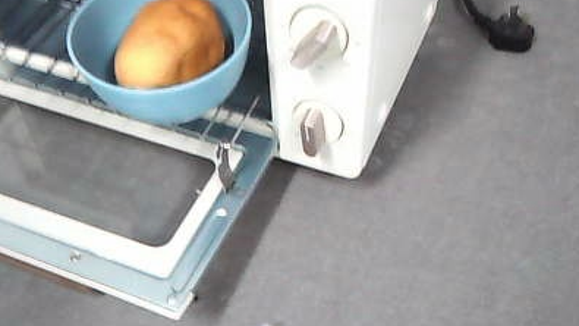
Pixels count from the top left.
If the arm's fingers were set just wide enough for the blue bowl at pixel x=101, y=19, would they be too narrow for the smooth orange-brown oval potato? no
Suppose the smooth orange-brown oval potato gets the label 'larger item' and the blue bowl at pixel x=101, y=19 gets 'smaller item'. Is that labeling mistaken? yes
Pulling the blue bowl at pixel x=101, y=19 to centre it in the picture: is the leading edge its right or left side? right
